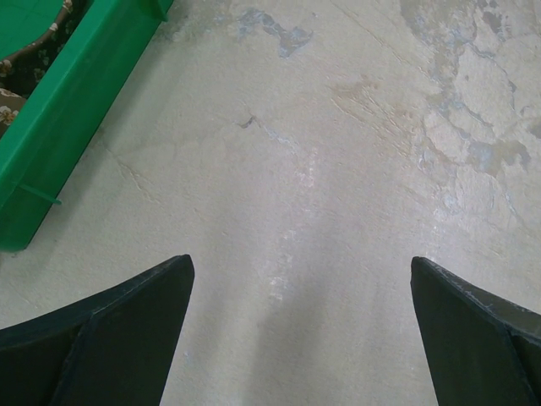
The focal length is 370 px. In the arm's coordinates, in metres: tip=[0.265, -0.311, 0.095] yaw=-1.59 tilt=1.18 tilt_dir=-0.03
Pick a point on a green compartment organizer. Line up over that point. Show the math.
Green compartment organizer: at (8, 198)
Going straight down, the gripper lands at: (300, 288)
Gap right in the image ≈ -0.152 m
Gap up in the image ≈ 0.038 m
Image right, in the arm's axes = (cos(yaw), sin(yaw)) = (cos(-1.59), sin(-1.59)) = (-0.019, -1.000)
Image up, in the arm's axes = (-sin(yaw), cos(yaw)) = (1.000, -0.019)
Move = gap right · image right + gap up · image up = -0.152 · (-0.019, -1.000) + 0.038 · (1.000, -0.019) = (0.041, 0.151) m
Target = tip + move = (0.265, -0.311) + (0.041, 0.151) = (0.306, -0.160) m
Length of the move = √(0.041² + 0.151²) = 0.156 m
Lined up already (within 0.02 m)? 0.156 ≥ 0.02, so no
